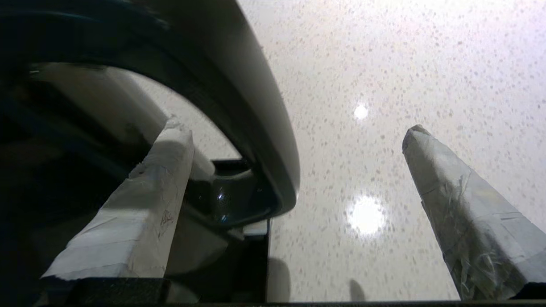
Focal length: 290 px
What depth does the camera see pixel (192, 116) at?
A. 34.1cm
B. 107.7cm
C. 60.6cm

A

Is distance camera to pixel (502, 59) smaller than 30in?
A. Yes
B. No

A

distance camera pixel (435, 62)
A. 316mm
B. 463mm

A

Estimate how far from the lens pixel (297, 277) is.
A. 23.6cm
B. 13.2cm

A

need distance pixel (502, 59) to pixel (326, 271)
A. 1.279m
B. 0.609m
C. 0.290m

C

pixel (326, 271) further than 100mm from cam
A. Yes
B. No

A

